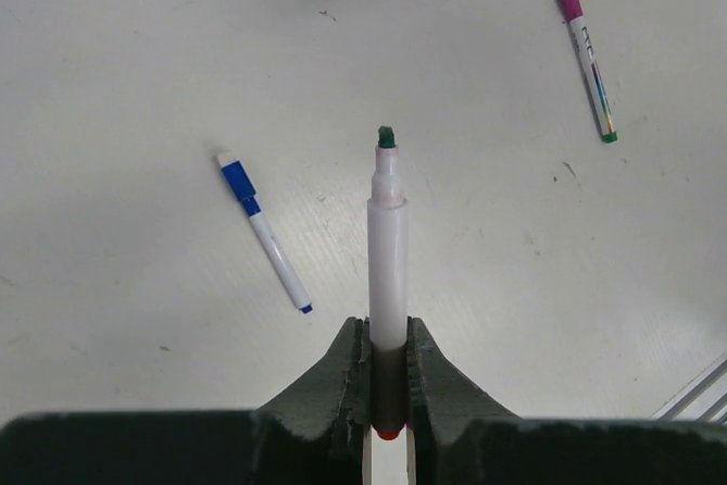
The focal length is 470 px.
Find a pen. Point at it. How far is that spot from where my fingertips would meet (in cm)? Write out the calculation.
Where the fingertips would meet: at (391, 324), depth ≈ 14.9 cm
Pen: at (235, 174), depth ≈ 28.4 cm
Ahead = object depth - fingertip depth = 28.4 - 14.9 = 13.5 cm
Right of the fingertips ≈ -9.6 cm
Down from the fingertips ≈ -7.3 cm
Total distance = √(ahead² + right² + down²) = √(13.5² + (-9.6)² + (-7.3)²) = 18.1 cm
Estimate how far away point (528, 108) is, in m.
0.358
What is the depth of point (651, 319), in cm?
41.1
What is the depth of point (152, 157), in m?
0.278
